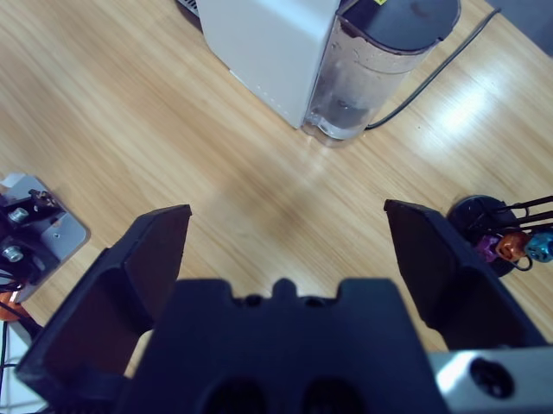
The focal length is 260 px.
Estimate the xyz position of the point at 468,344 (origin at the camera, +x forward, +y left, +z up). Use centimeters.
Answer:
(7.6, -5.5, -3.8)

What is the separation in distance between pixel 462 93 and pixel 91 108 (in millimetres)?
517

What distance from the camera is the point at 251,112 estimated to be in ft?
1.124

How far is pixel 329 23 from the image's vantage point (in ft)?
0.625

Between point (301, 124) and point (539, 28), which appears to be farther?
point (539, 28)

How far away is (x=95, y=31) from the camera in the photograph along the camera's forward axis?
341 mm

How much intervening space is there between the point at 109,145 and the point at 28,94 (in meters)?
0.132

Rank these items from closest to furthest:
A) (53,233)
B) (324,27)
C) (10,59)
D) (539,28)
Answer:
1. (324,27)
2. (53,233)
3. (10,59)
4. (539,28)

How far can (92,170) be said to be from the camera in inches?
12.16

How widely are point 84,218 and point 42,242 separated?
4.8 centimetres

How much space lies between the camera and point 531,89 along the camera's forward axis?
0.395 m

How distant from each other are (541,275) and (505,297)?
40.9cm

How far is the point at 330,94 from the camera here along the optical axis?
0.844 feet

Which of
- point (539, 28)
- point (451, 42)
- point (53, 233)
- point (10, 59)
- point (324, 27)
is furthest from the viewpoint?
point (539, 28)

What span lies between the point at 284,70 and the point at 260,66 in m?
0.042

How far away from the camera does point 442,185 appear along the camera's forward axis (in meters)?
0.351

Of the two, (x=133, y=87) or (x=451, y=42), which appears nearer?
(x=133, y=87)

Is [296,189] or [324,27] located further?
[296,189]

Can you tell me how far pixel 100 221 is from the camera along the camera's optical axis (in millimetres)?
300

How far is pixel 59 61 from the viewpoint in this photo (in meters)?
0.328

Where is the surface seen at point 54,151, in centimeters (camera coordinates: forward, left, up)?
(30.8, 28.0, 8.3)

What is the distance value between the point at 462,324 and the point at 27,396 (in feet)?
1.344

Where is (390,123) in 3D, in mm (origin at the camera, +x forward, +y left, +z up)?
(360, -151, 134)
